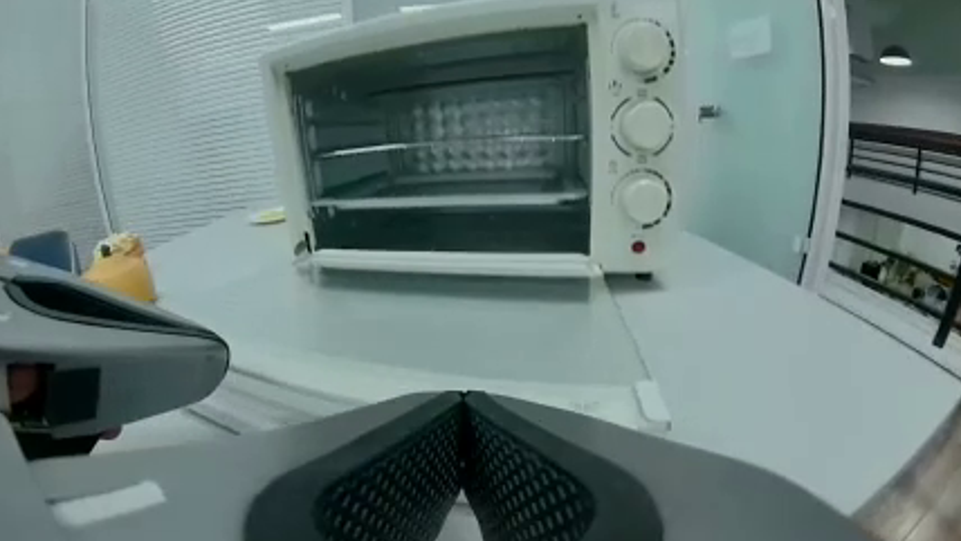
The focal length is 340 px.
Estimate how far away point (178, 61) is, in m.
0.825
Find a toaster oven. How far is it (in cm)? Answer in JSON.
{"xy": [483, 135], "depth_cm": 51.7}
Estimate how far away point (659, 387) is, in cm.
18.4
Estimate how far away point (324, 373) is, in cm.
21.8
